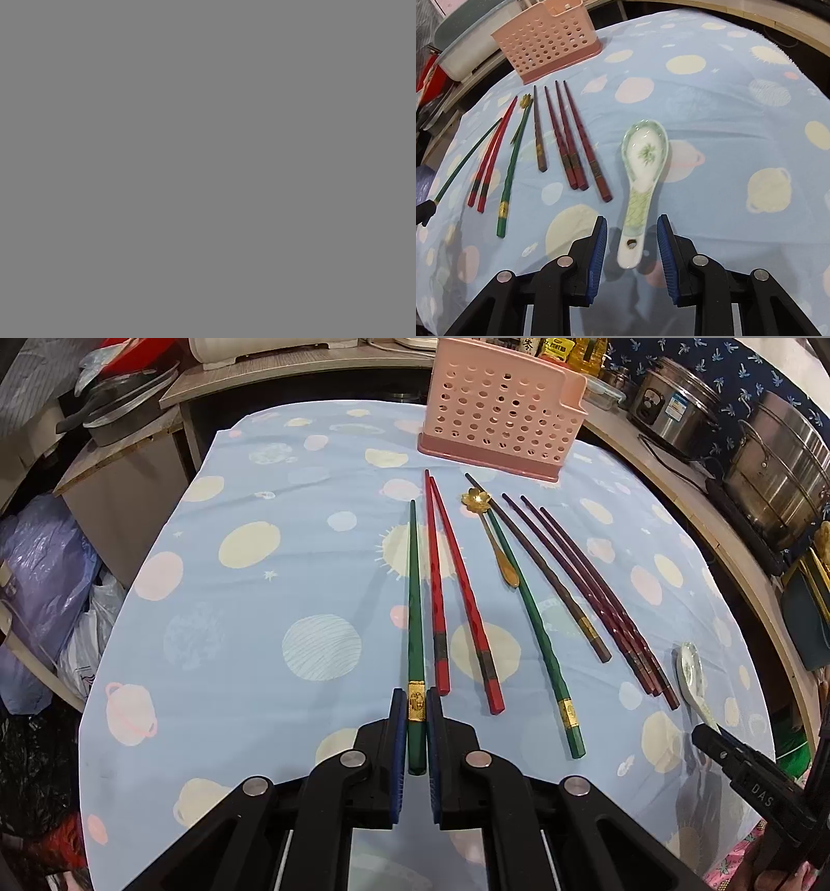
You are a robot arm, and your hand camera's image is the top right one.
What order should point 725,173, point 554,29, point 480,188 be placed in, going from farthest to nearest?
point 554,29 > point 480,188 > point 725,173

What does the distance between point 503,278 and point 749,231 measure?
0.447ft

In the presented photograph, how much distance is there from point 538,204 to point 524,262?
0.185 ft

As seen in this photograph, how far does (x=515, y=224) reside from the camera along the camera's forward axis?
174mm

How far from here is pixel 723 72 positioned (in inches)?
7.93

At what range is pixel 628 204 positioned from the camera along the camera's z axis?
0.464 feet

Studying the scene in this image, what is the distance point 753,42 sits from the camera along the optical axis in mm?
230

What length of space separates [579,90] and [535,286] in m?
0.260

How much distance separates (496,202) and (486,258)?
0.213 feet

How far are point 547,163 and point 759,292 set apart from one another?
0.674 feet

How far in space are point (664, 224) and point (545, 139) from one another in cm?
18.0

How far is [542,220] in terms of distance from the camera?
0.543 ft

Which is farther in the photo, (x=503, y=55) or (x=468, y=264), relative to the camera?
(x=503, y=55)

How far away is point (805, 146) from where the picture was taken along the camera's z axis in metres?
0.121

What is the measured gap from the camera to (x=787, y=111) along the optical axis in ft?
0.478

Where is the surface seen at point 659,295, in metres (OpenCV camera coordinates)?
(0.021, 0.077, 0.105)

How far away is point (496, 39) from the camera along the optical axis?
0.289 m

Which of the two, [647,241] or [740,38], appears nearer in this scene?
[647,241]

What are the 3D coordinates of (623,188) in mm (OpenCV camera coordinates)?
(0, 16, 157)

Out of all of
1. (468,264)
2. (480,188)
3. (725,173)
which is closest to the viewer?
(725,173)

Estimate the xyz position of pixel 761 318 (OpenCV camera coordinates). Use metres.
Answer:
(0.044, 0.048, 0.041)

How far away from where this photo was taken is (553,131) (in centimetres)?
23.5

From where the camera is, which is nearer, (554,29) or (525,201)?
(525,201)
